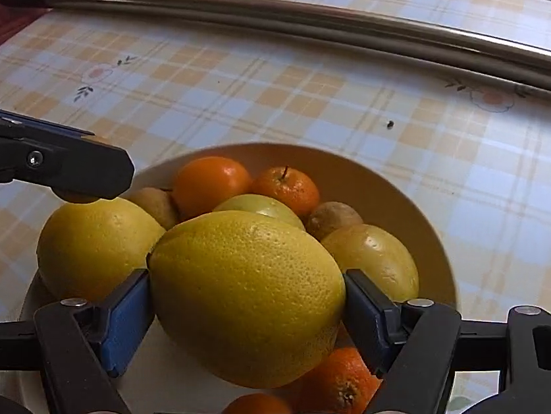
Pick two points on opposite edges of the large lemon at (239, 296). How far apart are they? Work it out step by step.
Actual size ≈ 4.9 cm
Edge pixels: (150, 274), (338, 322)
Size in the image = √((338 − 150)² + (322 − 274)²) = 194 px
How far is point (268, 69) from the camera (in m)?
0.372
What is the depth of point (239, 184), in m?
0.247
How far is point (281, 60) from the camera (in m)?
0.379
